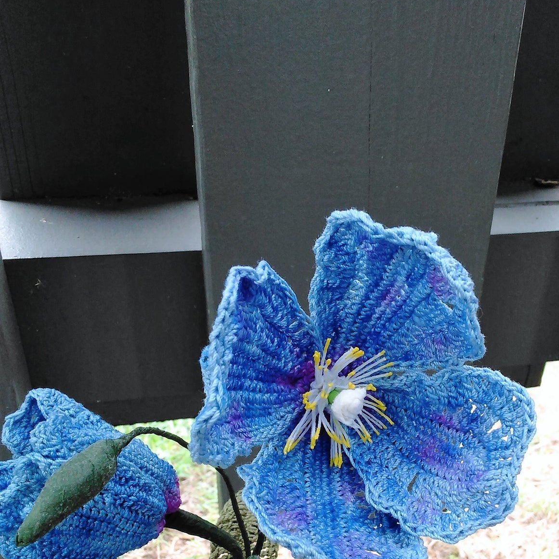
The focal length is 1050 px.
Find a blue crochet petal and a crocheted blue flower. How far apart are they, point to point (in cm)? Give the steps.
Blue crochet petal: pixel (253, 366), depth ≈ 31.0 cm
Crocheted blue flower: pixel (361, 403), depth ≈ 31.2 cm
Difference across the image ≈ 3.4 cm
Depth difference = 31.2 - 31.0 = 0.2 cm
Total distance = √(difference across the image² + depth difference²) = √(3.4² + 0.2²) = 3.4 cm
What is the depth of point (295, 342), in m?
0.33
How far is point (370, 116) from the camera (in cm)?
39.9
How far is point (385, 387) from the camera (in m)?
0.34
